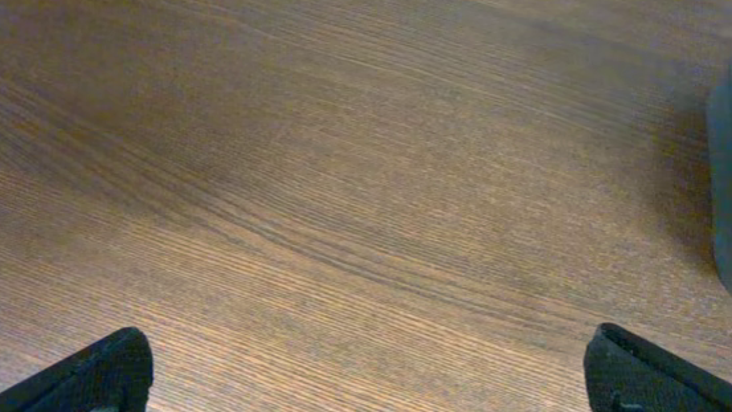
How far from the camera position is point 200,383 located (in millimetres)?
247

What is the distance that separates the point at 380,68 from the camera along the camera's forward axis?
34.3cm

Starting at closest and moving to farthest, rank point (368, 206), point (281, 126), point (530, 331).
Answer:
point (530, 331) → point (368, 206) → point (281, 126)

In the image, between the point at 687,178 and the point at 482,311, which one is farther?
the point at 687,178

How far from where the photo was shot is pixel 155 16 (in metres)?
0.359

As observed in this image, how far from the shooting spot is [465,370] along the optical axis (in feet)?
0.830

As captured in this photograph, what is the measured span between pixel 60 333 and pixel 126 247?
0.194 feet

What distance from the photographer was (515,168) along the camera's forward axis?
12.16 inches

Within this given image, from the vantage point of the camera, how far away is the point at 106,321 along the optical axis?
0.852ft

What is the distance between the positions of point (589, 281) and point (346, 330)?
161mm

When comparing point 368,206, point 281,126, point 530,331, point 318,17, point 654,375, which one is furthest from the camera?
point 318,17

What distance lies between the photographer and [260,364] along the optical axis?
252 mm

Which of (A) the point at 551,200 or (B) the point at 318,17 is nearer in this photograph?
(A) the point at 551,200

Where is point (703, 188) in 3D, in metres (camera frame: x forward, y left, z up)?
(0.306, -0.249, 0.013)

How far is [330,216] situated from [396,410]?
0.125 meters

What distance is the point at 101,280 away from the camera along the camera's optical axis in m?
0.269

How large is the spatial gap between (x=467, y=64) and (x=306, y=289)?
0.723 ft

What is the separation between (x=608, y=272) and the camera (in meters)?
0.279

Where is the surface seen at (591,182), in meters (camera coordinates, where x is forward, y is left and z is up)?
(0.306, -0.164, 0.017)

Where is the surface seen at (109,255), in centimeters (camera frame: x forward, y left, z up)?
(27.6, 16.3, -3.1)

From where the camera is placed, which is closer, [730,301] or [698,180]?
[730,301]

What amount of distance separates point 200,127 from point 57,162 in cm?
9.8

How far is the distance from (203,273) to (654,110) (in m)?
0.359
